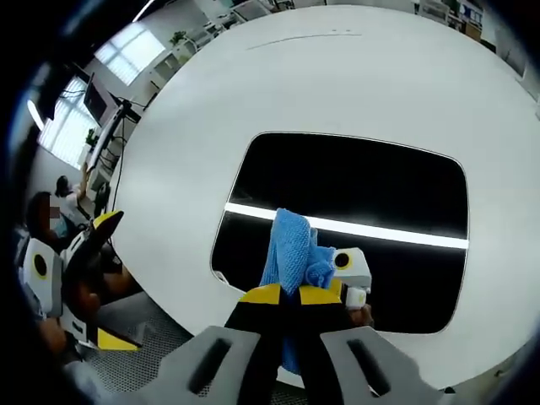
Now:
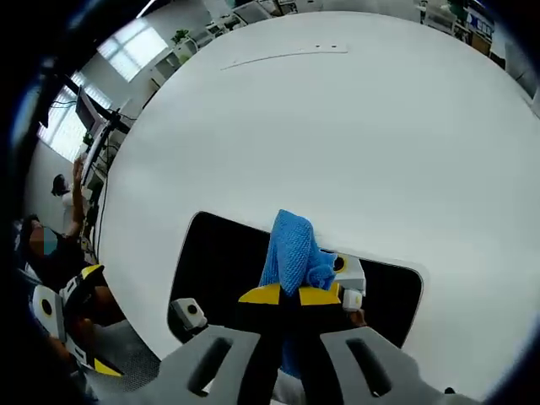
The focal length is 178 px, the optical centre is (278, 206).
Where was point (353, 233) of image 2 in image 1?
[402, 136]
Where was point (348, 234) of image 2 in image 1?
[399, 137]
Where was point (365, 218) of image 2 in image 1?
[407, 127]
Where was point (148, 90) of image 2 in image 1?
[148, 92]
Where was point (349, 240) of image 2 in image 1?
[401, 140]
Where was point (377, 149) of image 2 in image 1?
[401, 91]
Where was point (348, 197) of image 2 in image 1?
[391, 115]
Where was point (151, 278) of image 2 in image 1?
[190, 218]
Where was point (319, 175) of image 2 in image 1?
[365, 103]
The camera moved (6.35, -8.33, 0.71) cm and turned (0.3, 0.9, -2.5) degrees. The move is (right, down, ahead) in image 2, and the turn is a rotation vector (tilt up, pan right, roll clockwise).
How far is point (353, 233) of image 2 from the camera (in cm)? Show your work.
Match in image 1: (402, 136)
Lens distortion: too large to triangulate
Depth ≈ 12.8 cm
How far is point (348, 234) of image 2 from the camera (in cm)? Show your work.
Match in image 1: (399, 137)
Lens distortion: too large to triangulate
Depth ≈ 12.9 cm
